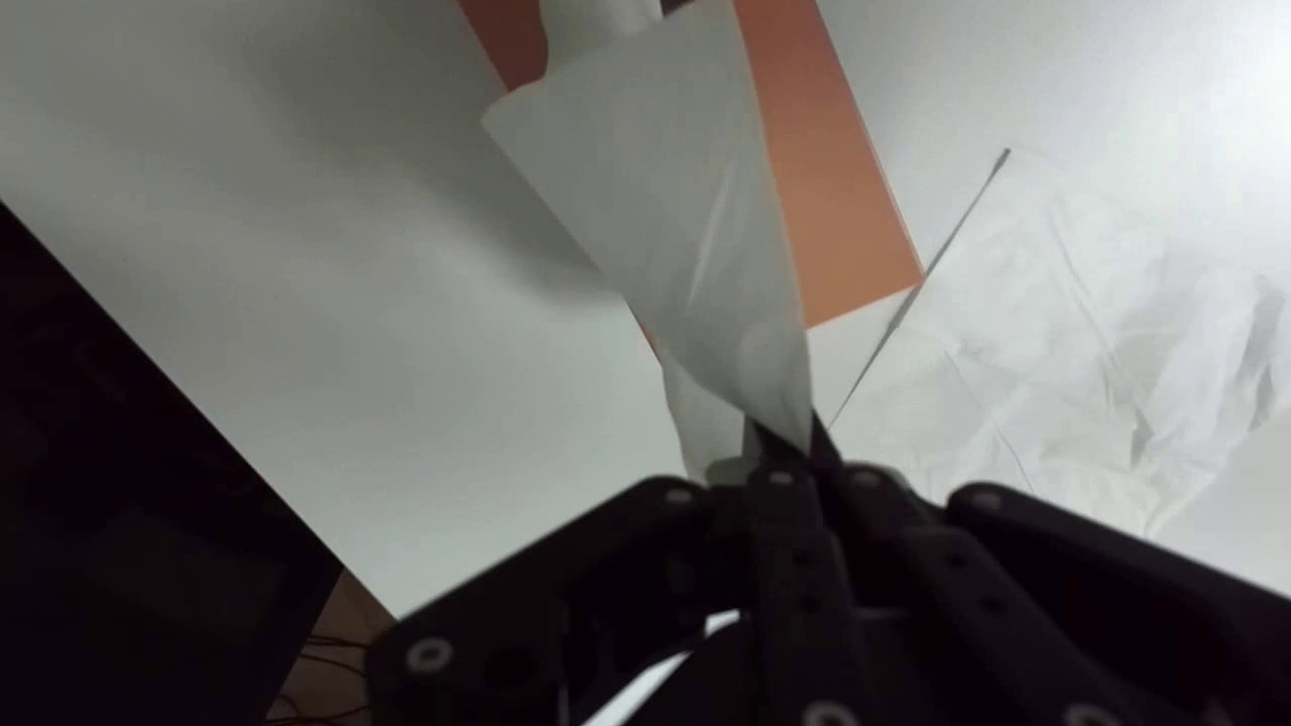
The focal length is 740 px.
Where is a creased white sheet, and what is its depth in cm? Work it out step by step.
Position in the image: (1077, 374)
Endpoints: (919, 295), (1228, 453)
Span in the image = √((1228 - 919)² + (453 - 295)²) = 347 px
Physical span ≈ 21.1 cm
Depth = focal length × physical span / span in the image = 740 × 21.1 / 347 = 45.0 cm
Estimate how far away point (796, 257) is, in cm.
29.6
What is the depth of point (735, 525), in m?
0.123
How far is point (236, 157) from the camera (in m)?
0.444
